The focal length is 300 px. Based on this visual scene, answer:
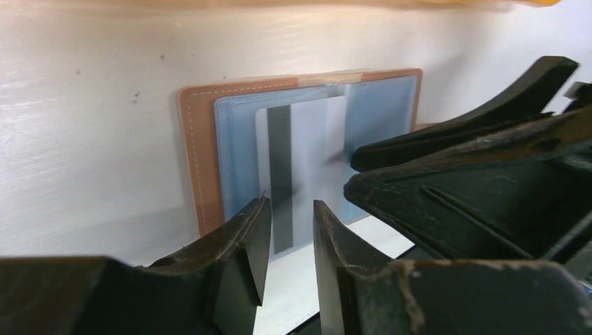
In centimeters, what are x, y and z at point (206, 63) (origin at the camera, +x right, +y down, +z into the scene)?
(-3.9, -4.5, 12.6)

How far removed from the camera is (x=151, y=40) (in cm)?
11.2

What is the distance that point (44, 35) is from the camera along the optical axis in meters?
0.10

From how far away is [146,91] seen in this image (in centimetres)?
11.7

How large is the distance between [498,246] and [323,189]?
0.10 meters

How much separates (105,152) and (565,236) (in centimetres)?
17.8

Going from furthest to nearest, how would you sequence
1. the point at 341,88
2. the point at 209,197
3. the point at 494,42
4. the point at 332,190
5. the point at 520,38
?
the point at 520,38, the point at 494,42, the point at 332,190, the point at 341,88, the point at 209,197

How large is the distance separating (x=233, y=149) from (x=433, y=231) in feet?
0.33

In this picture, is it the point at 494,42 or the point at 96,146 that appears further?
the point at 494,42

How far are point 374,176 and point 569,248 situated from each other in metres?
0.08

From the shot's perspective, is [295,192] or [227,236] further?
[295,192]

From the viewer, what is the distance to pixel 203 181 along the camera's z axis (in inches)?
5.65

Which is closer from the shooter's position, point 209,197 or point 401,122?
point 209,197

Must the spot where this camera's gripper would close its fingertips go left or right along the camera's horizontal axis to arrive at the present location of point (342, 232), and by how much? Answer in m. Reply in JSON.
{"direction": "right", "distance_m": 0.018}

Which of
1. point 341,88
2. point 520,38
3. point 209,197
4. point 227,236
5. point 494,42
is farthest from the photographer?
point 520,38

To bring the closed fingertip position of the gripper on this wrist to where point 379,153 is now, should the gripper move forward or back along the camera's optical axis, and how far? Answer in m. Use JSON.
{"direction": "forward", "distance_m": 0.034}

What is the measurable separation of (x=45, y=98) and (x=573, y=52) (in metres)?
0.49

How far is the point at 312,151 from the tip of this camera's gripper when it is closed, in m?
0.04

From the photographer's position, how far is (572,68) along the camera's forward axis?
151 mm

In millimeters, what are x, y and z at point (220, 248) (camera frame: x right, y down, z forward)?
(-22, 22, 84)

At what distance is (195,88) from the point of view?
0.416ft

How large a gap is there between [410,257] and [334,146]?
17.5 cm

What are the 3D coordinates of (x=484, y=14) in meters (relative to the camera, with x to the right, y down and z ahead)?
(0.138, -0.118, 0.224)

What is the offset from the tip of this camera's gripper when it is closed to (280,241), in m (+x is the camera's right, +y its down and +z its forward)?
(-0.007, 0.026, 0.035)

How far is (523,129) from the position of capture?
0.398ft

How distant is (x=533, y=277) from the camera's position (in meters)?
0.03

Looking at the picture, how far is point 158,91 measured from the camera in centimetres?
11.9
